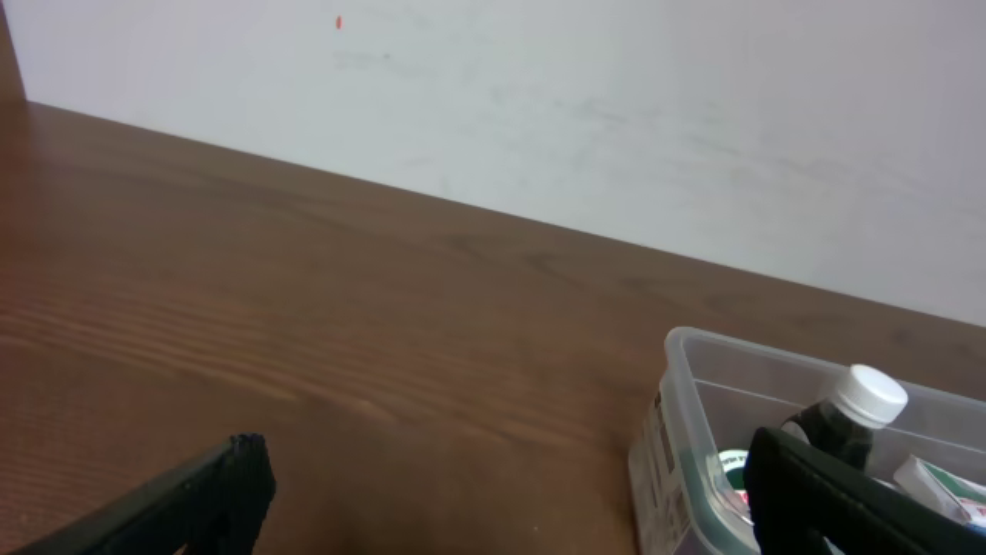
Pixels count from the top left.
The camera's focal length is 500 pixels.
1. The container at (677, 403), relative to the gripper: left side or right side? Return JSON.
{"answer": "right"}
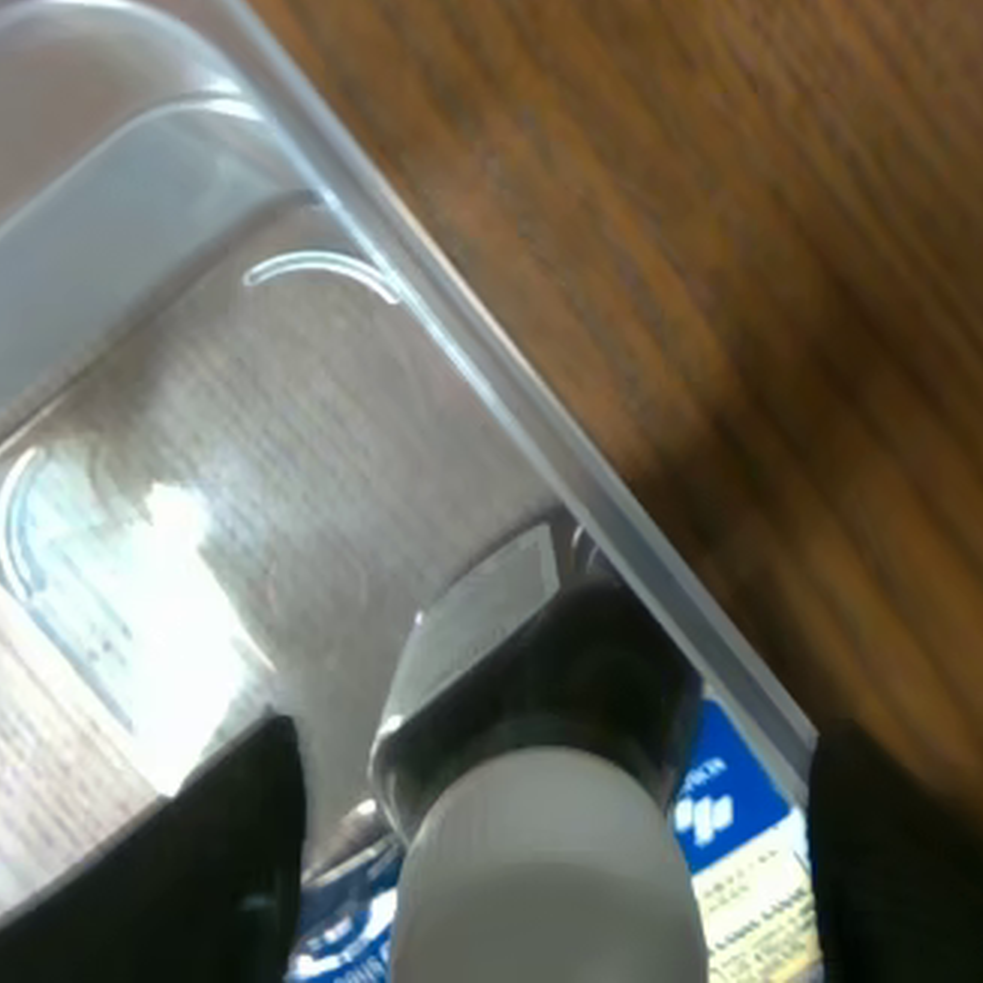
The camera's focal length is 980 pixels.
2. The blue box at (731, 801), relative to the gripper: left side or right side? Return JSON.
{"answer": "right"}
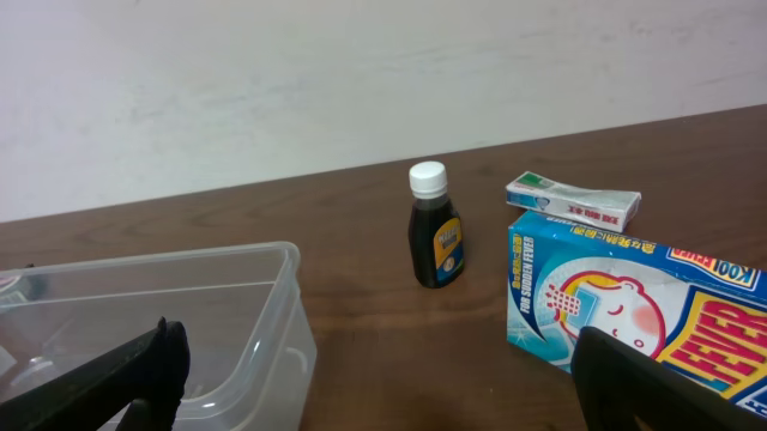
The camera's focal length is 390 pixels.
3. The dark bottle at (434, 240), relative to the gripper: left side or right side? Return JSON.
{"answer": "right"}
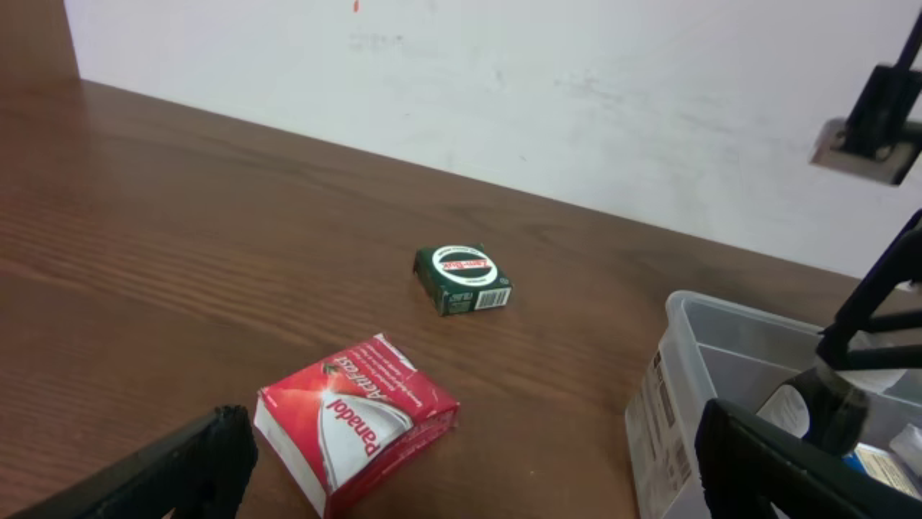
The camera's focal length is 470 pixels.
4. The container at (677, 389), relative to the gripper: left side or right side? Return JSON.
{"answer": "right"}
